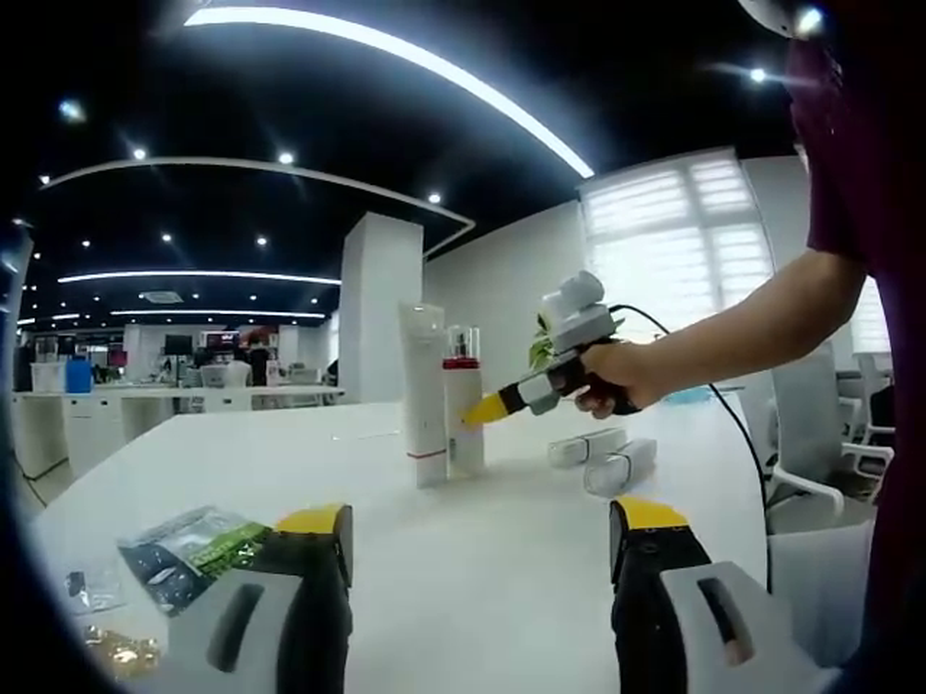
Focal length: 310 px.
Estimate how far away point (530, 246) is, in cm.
302.7
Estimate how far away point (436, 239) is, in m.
3.852
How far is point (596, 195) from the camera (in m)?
2.473
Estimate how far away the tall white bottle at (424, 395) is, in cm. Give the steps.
Actual size ≈ 3.9 cm
Opposite edges: (404, 396), (443, 395)
Size in the image = √((443 - 404)² + (396 - 395)²) = 39 px
Distance from the camera = focal length · actual size / size in the image = 310 · 3.9 / 39 = 31.0 cm
